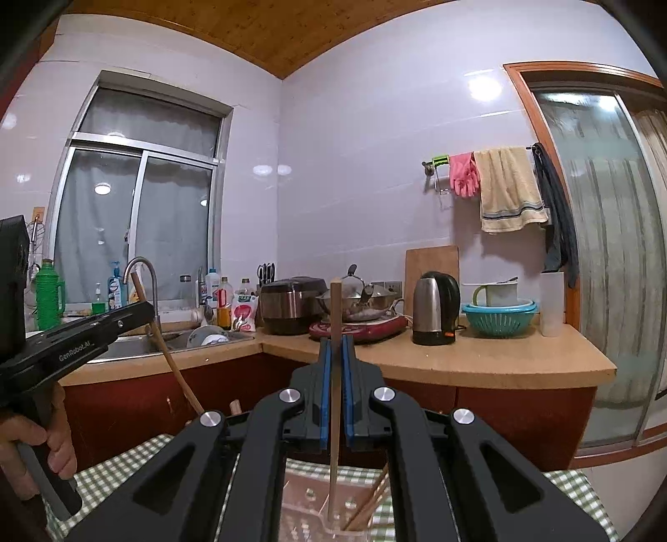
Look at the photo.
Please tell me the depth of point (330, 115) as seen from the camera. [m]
1.486 meters

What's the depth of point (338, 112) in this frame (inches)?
56.8 inches

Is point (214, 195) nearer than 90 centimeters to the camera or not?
nope

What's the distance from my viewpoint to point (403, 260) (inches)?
47.7 inches

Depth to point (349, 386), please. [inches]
3.4 inches

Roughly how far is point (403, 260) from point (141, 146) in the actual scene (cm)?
167.4 centimeters

